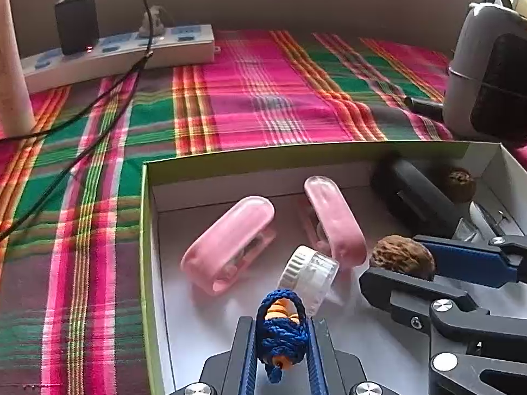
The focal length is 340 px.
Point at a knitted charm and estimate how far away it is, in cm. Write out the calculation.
Location: (281, 319)
Edges: (282, 289), (282, 371)
Size in the image = 371 - 289 = 82 px
Physical size ≈ 3.0 cm
Distance from the camera = focal length · physical size / size in the image = 340 · 3.0 / 82 = 12.4 cm
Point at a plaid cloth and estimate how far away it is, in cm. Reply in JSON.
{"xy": [67, 319], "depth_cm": 13.1}
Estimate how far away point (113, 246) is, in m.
0.157
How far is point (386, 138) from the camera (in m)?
0.250
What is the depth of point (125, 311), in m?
0.138
